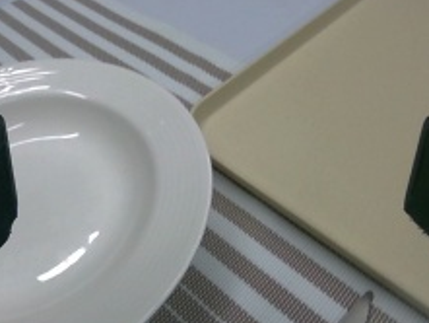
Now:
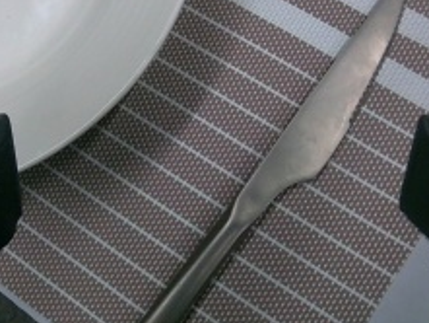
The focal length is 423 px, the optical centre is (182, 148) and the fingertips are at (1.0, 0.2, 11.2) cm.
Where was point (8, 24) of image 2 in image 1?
[34, 266]
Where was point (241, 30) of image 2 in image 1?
[224, 316]
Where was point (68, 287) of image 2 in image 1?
out of view
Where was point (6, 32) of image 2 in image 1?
[30, 272]
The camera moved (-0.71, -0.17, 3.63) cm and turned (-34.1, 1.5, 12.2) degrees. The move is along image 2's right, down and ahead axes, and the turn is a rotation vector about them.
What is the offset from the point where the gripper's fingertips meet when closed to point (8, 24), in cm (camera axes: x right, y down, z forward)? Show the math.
Match in image 1: (34, 266)
Lens distortion: small
Corrected for the turn = (34, 266) rotated by (34.1, -1.5, -12.2) degrees = (23, 39)
Parallax in x = 23 - 8 = 15 px
Pixels from centre = 23 - 182 = -159 px
Depth = (focal length × move right - pixels from centre × move ahead) / parallax = (423 × (-0.71) - (-159) × 3.63) / 15 = (-300.33 - (-577.17)) / 15 = 276.84 / 15 = 18.5 cm
Right of the camera = (x - centre x) × depth / focal length = (8 - 182) × 18.5 / 423 = -7.6 cm
Down from the camera = (y - centre y) × depth / focal length = (24 - 148) × 18.5 / 423 = -5.4 cm
From the fingertips = (right, down, depth) - fingertips = (-7.6, -5.4, 18.5) - (1.0, 0.2, 11.2) = (-8.6, -5.6, 7.3) cm
Between the fingers? no
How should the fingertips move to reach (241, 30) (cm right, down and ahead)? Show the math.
Match in image 1: (224, 316)
Lens distortion: small
Corrected for the turn = (224, 316) rotated by (34.1, -1.5, -12.2) degrees = (217, 46)
Parallax in x = 217 - 241 = -24 px
Pixels from centre = 217 - 182 = 35 px
Depth = (focal length × move right - pixels from centre × move ahead) / parallax = (423 × (-0.71) - 35 × 3.63) / (-24) = (-300.33 - 127.05) / (-24) = -427.38 / (-24) = 17.8 cm
Right of the camera = (x - centre x) × depth / focal length = (241 - 182) × 17.8 / 423 = 2.5 cm
Down from the camera = (y - centre y) × depth / focal length = (30 - 148) × 17.8 / 423 = -5.0 cm
From the fingertips = (right, down, depth) - fingertips = (2.5, -5.0, 17.8) - (1.0, 0.2, 11.2) = (1.5, -5.2, 6.6) cm
Between the fingers? no
